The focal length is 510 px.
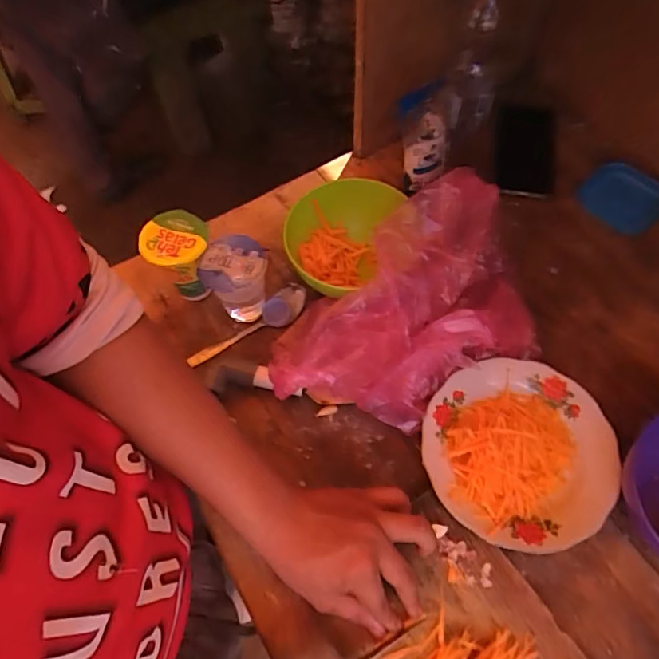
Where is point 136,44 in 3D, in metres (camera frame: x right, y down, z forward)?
(-0.460, -0.681, 1.225)

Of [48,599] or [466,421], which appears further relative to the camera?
[466,421]

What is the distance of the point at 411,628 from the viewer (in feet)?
1.431

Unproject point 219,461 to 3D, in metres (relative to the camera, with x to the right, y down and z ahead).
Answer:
(-0.084, 0.102, 0.395)

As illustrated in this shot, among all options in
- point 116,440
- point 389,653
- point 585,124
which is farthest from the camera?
point 585,124

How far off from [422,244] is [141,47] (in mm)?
1116

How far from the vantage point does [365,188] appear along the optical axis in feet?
1.944

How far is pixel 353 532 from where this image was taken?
1.321 feet

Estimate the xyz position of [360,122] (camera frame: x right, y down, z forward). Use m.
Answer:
(0.039, -0.262, 0.649)

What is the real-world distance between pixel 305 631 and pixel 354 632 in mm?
46

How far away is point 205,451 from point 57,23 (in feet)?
3.736

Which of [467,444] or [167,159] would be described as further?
[167,159]

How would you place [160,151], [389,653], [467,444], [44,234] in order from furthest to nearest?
[160,151]
[467,444]
[389,653]
[44,234]

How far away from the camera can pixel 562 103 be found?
0.716 meters

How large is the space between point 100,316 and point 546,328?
47.3cm

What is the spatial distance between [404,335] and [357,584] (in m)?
0.224

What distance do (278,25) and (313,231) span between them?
1863mm

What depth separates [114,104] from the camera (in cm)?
147.0

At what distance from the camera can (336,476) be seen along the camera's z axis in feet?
1.699

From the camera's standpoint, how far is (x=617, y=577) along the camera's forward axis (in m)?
0.457

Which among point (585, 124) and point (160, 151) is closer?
point (585, 124)

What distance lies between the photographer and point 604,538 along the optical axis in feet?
1.540

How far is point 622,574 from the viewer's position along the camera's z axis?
0.458m
